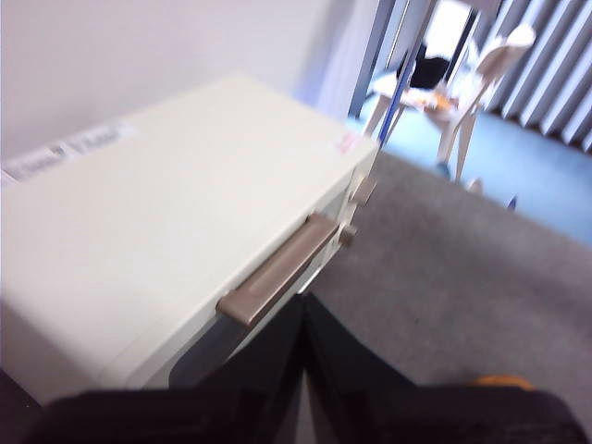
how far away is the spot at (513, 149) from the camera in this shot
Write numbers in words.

Two hundred seventy-four centimetres.

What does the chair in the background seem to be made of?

The chair seems to be made of plastic.

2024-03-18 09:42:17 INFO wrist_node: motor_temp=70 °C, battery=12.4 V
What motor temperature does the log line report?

The log line reports a motor temperature of 70 °C.

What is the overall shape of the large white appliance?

Rectangular box

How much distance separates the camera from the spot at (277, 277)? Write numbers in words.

Thirty-one centimetres.

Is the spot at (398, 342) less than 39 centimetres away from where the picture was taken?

No.

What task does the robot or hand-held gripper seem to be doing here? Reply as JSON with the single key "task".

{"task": "reaching toward the front of a white box-shaped appliance, possibly to open it"}

